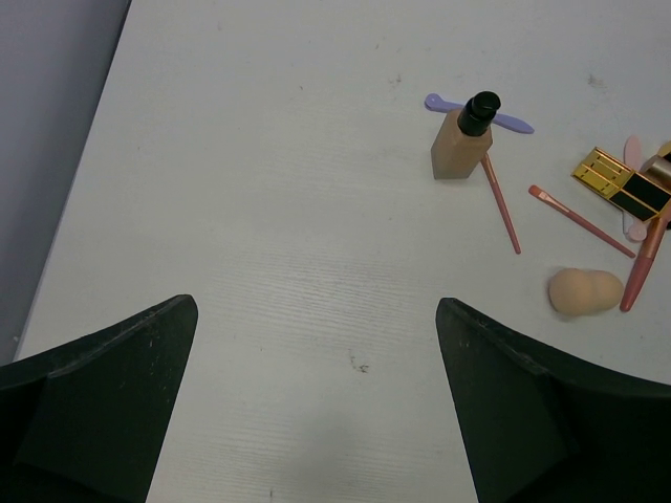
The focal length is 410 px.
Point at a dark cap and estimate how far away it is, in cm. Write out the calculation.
Position in the image: (478, 112)
Endpoints: (466, 134), (491, 91)
Apparent size = sqrt((491 - 466)^2 + (134 - 91)^2) = 50 px
Actual size: about 3.3 cm
Depth = focal length * actual size / apparent size = 410 * 3.3 / 50 = 27.1 cm
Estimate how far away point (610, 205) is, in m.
0.36
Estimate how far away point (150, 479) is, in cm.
11.5
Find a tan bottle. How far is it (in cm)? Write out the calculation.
Position in the image: (462, 144)
Endpoints: (443, 125), (489, 147)
Apparent size = sqrt((489 - 443)^2 + (147 - 125)^2) = 51 px
Actual size: about 3.9 cm
Depth = focal length * actual size / apparent size = 410 * 3.9 / 51 = 31.4 cm
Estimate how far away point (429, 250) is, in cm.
35.2
